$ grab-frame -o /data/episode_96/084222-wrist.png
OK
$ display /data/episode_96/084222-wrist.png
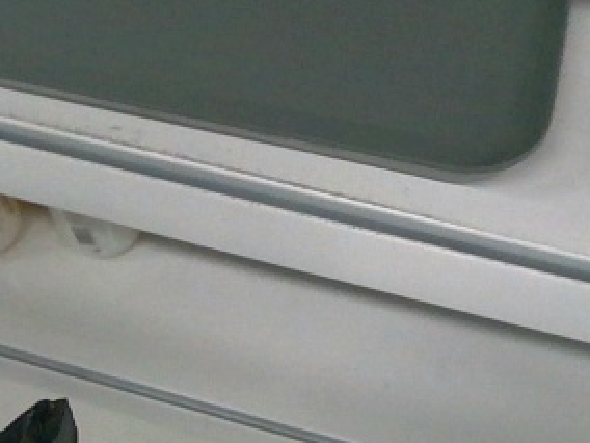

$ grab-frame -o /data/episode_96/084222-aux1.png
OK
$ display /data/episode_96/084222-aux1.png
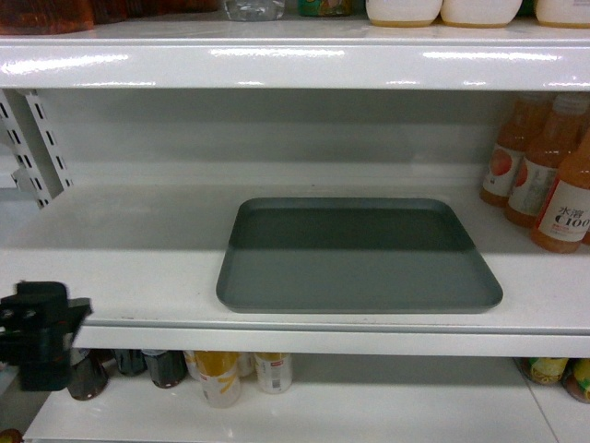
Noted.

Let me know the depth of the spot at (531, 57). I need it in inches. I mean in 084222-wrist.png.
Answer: The spot at (531, 57) sits about 13.4 inches away.
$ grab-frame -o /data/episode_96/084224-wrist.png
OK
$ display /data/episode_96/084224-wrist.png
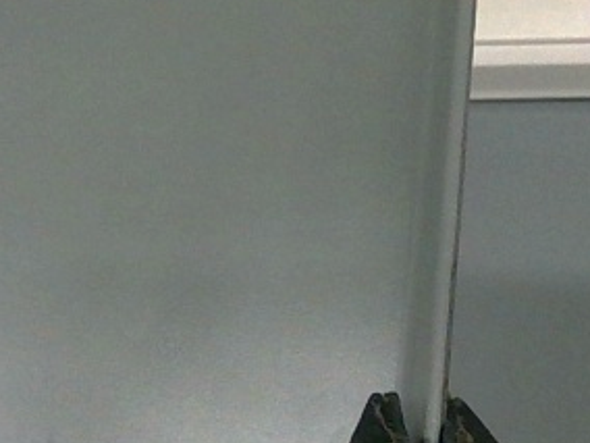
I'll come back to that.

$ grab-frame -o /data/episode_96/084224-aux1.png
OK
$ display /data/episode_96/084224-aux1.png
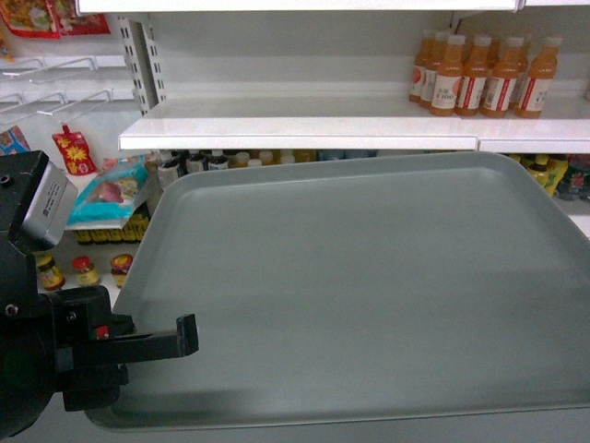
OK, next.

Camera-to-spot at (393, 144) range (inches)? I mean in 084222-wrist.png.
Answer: About 12.4 inches.
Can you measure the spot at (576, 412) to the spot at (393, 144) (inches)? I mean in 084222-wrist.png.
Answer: Roughly 12.3 inches in a straight line.
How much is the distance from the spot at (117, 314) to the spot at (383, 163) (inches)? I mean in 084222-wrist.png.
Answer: roughly 13.8 inches
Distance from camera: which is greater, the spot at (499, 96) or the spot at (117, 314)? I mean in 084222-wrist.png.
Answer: The spot at (117, 314) lies farther out.
